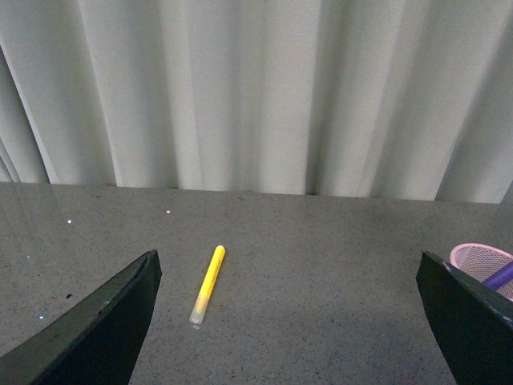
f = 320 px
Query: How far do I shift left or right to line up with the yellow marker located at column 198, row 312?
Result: 0.081 meters left.
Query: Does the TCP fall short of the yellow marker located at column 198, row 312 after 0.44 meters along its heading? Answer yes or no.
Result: No.
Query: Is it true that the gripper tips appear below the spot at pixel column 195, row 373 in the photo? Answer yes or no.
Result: No.
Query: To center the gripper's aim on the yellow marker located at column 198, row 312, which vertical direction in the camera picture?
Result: Down.
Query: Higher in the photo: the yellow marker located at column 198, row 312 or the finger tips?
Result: The finger tips.
